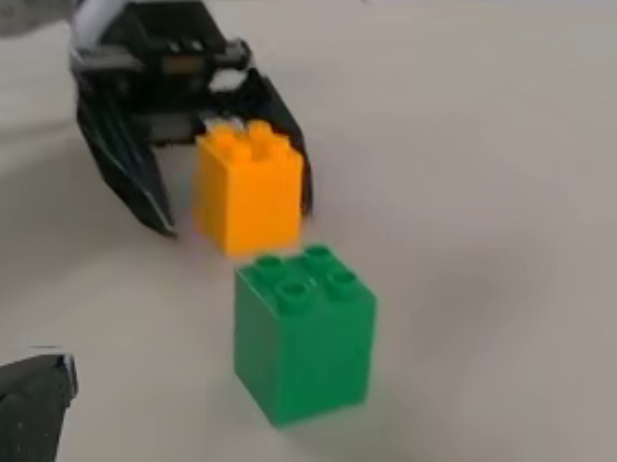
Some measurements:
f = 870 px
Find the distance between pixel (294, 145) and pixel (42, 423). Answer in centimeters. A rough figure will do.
29
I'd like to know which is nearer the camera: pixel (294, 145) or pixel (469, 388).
pixel (469, 388)
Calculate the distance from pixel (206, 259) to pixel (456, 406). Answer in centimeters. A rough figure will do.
12
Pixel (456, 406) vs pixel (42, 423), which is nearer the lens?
pixel (42, 423)
